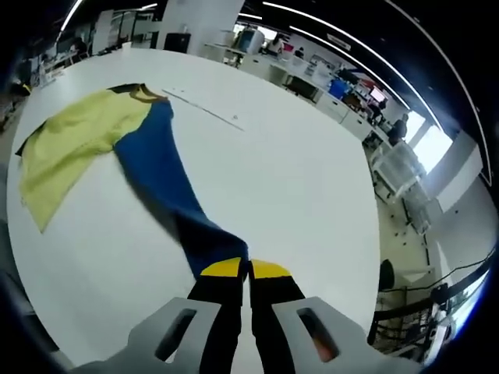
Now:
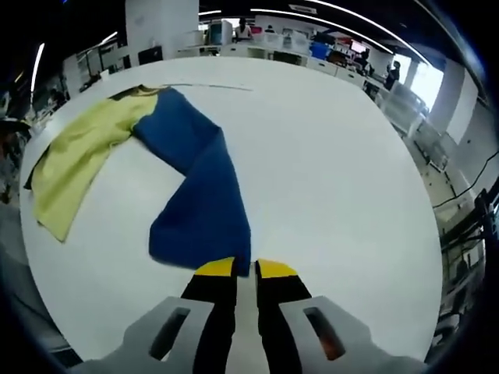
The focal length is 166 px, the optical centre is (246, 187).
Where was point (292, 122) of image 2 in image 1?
[262, 184]
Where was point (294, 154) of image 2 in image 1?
[245, 225]
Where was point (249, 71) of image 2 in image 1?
[254, 99]
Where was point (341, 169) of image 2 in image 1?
[286, 249]
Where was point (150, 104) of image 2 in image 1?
[139, 116]
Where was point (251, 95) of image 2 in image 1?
[238, 135]
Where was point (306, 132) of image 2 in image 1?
[270, 198]
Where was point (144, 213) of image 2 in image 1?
[106, 241]
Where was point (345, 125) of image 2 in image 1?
[319, 194]
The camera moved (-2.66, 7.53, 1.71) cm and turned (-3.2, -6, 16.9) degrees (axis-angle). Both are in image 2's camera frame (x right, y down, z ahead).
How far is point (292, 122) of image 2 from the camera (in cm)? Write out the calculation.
In image 1: (262, 184)
Lens distortion: too large to triangulate
Depth by eye ≈ 25.3 cm
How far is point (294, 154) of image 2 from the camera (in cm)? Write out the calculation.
In image 1: (245, 225)
Lens distortion: small
Corrected for the turn = (245, 225) rotated by (3.2, 6, -16.9) degrees = (272, 212)
Disparity in y = 212 - 154 = 58 px
Pixels from centre = 212 - 187 = 25 px
Depth = (focal length * move down - pixels from centre * move ahead) / disparity = (166 * 7.53 - 25 * 1.71) / 58 = (1249.98 - 42.75) / 58 = 1207.23 / 58 = 20.8 cm
